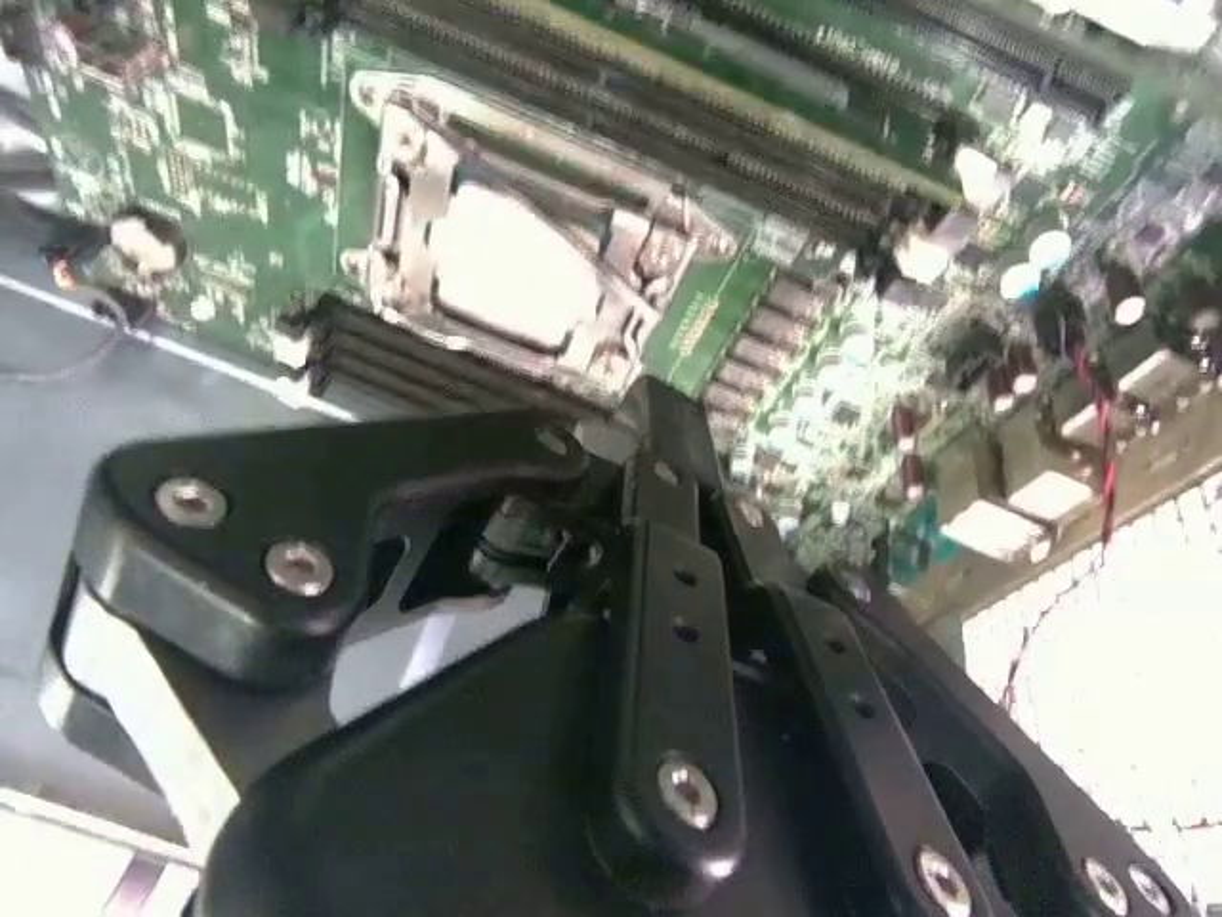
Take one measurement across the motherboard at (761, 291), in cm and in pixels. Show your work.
True span ≈ 31.5 cm
Edge pixels: (130, 291), (1184, 291)
Span in pixels = 1184 - 130 = 1054 px
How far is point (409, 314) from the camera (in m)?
0.232
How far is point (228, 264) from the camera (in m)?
0.242
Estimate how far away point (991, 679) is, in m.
0.212
